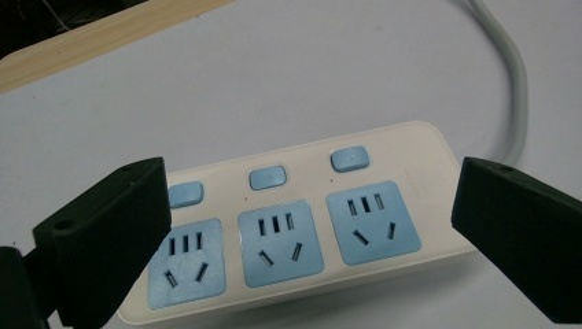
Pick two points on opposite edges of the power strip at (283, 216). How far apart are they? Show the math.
True span ≈ 7.1 cm
Edge pixels: (270, 152), (301, 297)
Apparent span = √((301 - 270)² + (297 - 152)²) = 148 px
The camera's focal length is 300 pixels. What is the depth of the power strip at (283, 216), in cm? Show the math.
Distance from the camera = focal length · true span / apparent span = 300 · 7.1 / 148 = 14.4 cm
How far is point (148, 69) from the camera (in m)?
0.24
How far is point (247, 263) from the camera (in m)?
0.13
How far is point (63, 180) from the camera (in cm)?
19.6
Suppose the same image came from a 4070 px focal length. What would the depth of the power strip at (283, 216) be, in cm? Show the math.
Distance from the camera = focal length · true span / apparent span = 4070 · 7.1 / 148 = 195.2 cm
